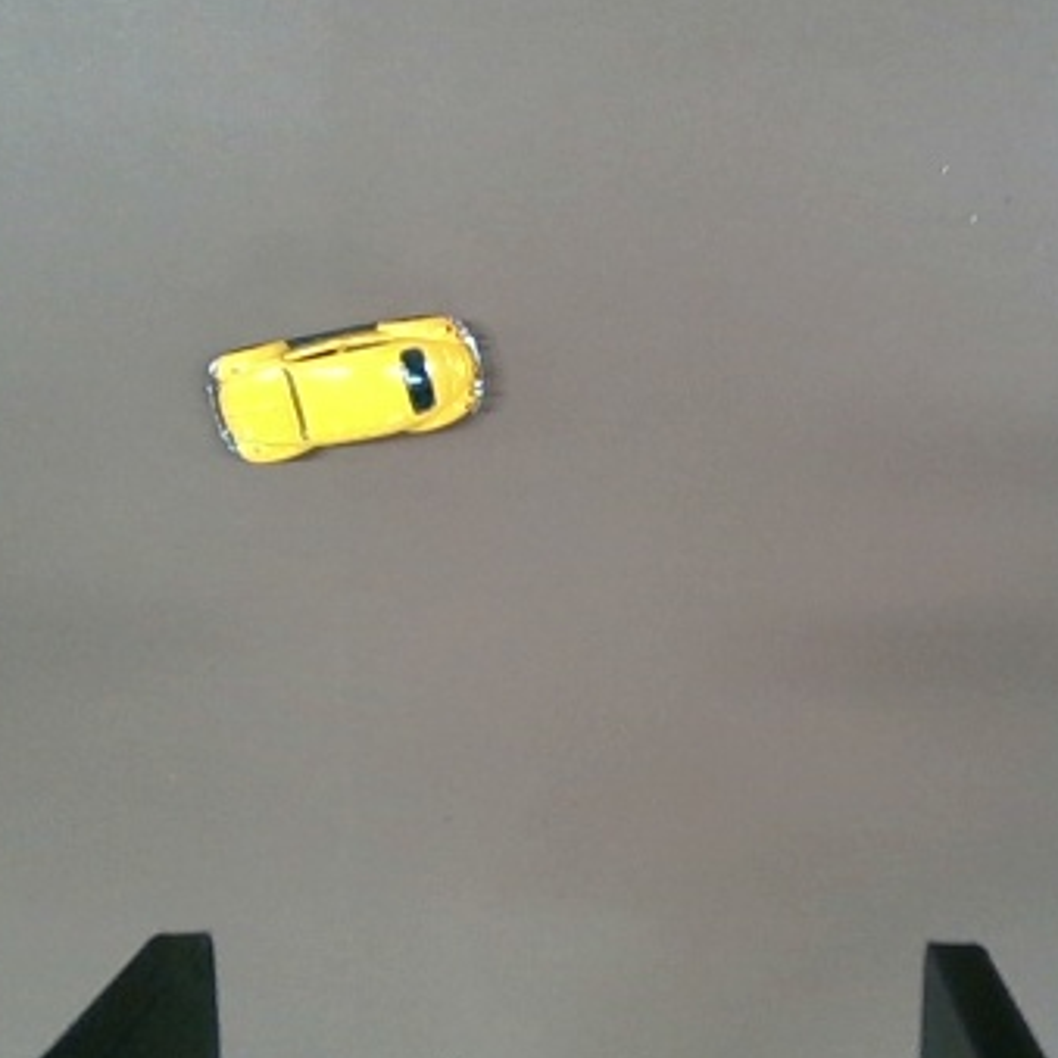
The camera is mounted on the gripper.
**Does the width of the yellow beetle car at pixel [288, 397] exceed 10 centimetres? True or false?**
false

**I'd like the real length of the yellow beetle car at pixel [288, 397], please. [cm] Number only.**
11.0

